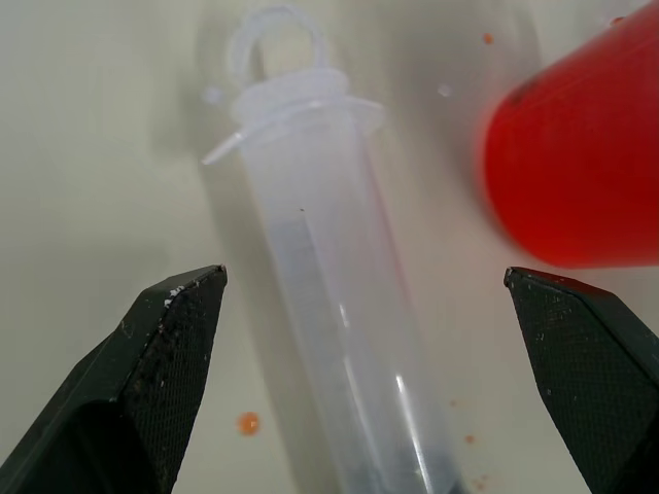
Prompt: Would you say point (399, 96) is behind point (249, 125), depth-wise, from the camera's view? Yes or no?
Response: yes

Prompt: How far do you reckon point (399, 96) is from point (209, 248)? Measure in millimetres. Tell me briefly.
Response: Somewhere around 86 millimetres.

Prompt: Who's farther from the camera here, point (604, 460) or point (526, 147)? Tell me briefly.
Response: That would be point (526, 147).

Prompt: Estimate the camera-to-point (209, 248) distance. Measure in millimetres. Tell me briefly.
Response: Depth: 120 millimetres.

